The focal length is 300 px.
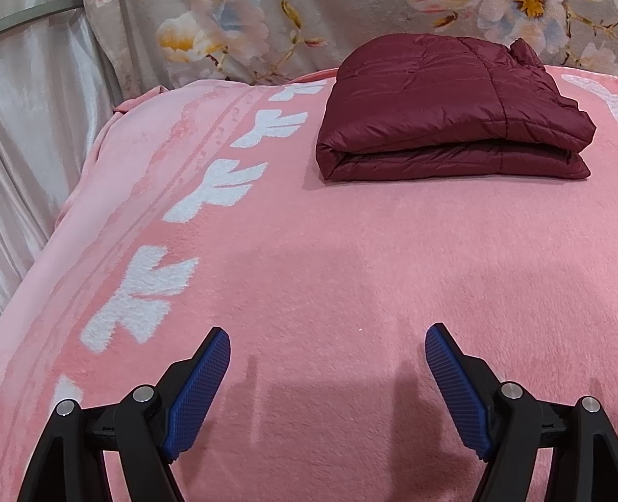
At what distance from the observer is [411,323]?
0.143m

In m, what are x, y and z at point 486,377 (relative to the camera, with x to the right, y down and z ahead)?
(0.051, 0.037, 0.072)

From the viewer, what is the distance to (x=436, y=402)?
0.364ft

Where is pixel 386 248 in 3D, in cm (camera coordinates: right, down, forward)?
(4.9, -0.1, 18.7)

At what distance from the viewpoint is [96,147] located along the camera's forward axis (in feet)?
1.645

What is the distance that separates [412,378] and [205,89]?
608 millimetres

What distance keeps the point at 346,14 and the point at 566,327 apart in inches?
23.03

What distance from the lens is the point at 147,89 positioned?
0.603 meters

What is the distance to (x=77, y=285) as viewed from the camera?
256 mm

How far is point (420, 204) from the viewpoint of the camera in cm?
21.0

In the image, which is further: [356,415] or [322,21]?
[322,21]

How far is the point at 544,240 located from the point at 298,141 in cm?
29.3

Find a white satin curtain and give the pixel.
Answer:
[0,119]

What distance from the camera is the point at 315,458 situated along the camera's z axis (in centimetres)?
10.8

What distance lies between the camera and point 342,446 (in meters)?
0.109

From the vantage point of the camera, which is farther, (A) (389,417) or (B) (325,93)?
(B) (325,93)

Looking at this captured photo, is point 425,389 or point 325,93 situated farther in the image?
point 325,93

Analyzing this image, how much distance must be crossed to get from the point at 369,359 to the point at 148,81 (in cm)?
78.5
